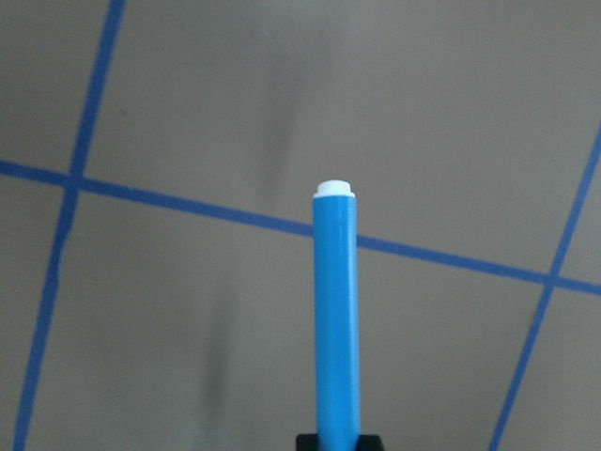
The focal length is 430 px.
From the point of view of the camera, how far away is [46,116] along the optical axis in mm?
295

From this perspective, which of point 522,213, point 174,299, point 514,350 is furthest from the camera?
point 514,350

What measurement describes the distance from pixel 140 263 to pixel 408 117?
23.4 cm

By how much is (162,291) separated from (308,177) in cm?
14.5

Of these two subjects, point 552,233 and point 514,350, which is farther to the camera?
point 514,350

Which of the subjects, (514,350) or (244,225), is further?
(514,350)

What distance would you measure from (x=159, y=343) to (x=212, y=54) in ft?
0.74

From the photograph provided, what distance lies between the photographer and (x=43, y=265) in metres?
0.32

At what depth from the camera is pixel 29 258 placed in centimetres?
31.7

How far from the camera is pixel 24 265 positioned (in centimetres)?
31.7

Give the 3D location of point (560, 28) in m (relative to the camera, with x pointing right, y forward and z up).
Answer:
(0.202, 0.335, 0.152)

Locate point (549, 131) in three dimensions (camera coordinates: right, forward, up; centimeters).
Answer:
(20.4, 35.5, 7.6)

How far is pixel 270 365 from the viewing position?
1.215 feet

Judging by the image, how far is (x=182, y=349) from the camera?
0.35 metres

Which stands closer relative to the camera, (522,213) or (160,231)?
(160,231)

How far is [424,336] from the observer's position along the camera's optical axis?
38.6 centimetres

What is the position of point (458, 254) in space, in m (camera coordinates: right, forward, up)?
(0.135, 0.371, -0.026)

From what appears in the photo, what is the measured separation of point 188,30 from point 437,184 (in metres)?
0.22

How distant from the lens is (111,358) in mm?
346

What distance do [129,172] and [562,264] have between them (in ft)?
1.23

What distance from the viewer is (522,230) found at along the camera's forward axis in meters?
0.37

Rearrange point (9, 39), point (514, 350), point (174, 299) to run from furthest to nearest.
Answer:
point (514, 350) → point (174, 299) → point (9, 39)

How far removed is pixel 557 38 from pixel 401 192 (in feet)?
0.56
